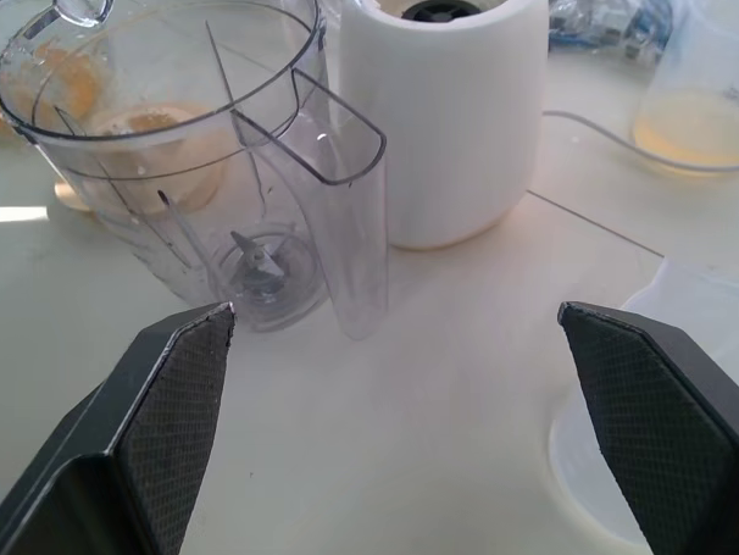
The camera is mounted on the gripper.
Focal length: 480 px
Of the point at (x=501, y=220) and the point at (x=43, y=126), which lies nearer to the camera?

the point at (x=43, y=126)

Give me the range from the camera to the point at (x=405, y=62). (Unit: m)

~0.234 m

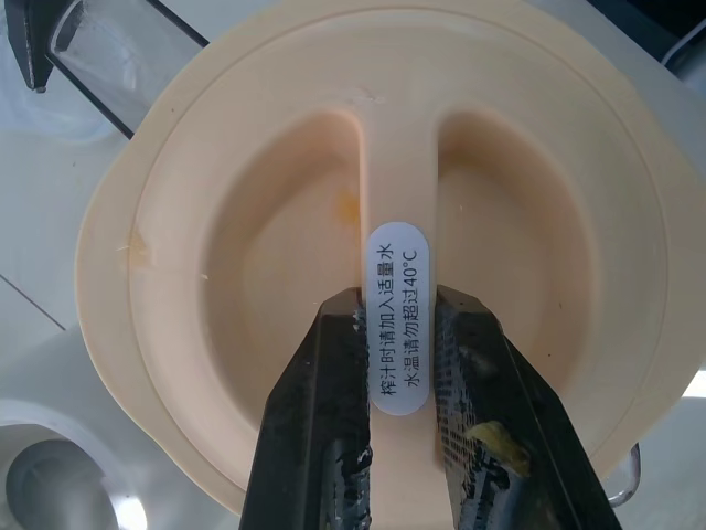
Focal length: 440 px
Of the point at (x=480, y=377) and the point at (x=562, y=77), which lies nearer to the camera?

the point at (x=480, y=377)

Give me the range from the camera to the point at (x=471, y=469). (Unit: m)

~0.066 m

